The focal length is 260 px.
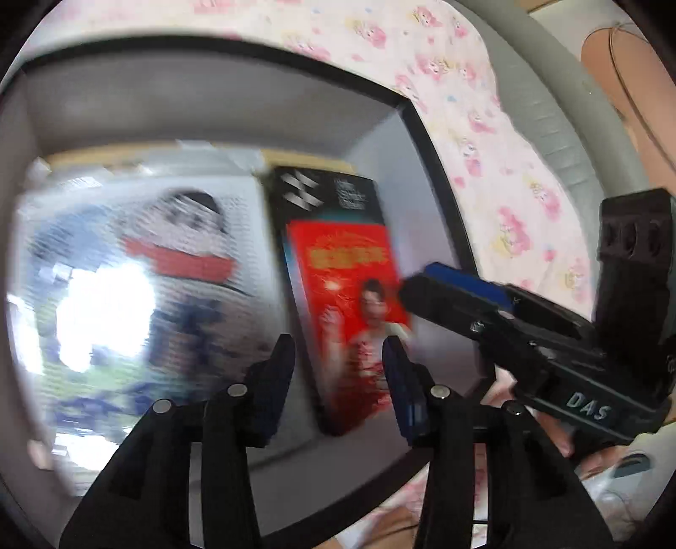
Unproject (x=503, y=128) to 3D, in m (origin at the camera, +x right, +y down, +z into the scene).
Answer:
(0.397, -0.347, 0.444)

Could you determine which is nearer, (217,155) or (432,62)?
(217,155)

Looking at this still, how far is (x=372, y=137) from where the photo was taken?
8.41 inches

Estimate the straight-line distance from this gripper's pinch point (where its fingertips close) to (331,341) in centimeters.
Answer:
2.4

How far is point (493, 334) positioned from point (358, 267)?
4.05 inches

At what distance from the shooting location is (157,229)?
4.33 inches

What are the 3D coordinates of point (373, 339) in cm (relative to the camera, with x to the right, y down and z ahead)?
(2.5, 4.4, 17.1)

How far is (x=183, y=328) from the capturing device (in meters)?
0.11

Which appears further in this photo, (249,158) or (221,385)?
(249,158)

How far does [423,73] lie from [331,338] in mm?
529

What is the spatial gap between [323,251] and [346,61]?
0.37m

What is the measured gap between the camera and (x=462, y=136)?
36.6cm

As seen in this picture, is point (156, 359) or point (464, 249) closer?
point (156, 359)

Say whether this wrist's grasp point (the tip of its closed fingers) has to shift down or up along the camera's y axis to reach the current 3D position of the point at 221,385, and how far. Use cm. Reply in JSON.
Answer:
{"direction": "down", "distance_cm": 2.1}

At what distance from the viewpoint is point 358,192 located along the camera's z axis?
7.82 inches

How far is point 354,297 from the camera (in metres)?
0.17

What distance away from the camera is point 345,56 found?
32.1 centimetres

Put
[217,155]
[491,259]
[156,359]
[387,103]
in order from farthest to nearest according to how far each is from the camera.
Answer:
[491,259]
[387,103]
[217,155]
[156,359]

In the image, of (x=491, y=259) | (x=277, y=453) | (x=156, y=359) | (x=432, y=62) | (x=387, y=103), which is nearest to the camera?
(x=156, y=359)

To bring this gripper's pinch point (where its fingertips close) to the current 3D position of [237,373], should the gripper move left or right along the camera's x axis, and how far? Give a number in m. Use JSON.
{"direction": "left", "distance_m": 0.050}

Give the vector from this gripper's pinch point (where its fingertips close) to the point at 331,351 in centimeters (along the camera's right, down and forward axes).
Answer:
(-0.2, 1.1, 2.1)

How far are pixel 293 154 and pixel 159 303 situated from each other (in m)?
0.14

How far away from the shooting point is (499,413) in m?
0.07

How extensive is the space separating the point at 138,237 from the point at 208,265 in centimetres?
4.3

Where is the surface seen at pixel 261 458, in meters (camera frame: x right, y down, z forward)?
(-0.042, 0.103, 0.114)

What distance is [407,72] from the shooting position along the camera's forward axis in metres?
0.36

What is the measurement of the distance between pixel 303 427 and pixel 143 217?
14.8 centimetres
